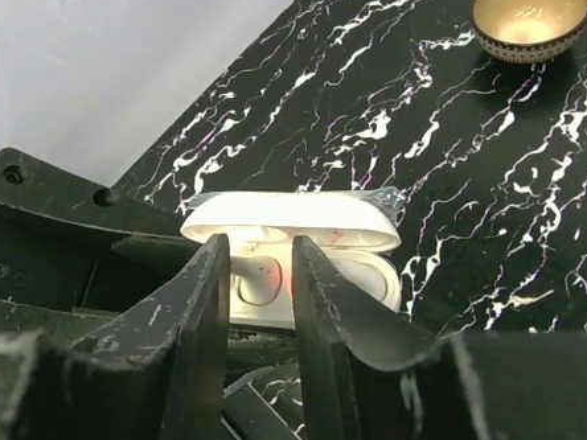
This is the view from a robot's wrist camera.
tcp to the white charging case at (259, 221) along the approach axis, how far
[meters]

0.006 m.

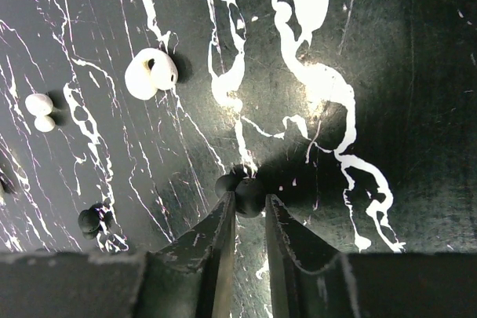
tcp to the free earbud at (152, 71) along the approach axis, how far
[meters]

0.046 m.

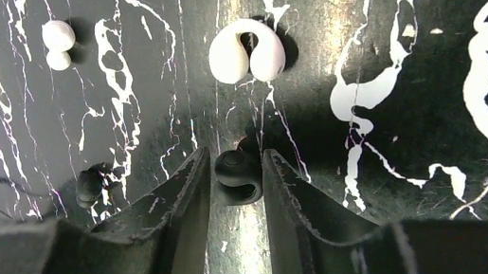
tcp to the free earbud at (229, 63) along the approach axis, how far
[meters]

0.018 m.

